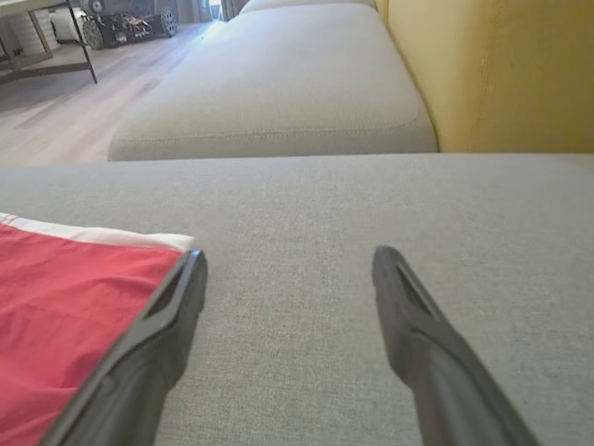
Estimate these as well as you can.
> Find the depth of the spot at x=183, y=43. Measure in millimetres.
2946 millimetres
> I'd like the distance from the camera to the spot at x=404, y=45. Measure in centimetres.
103.1 centimetres
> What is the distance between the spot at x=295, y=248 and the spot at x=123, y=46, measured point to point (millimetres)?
3329 millimetres
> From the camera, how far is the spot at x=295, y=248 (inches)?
12.9 inches
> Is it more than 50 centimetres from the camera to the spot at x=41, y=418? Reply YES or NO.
NO
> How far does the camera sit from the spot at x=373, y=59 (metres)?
0.875 metres
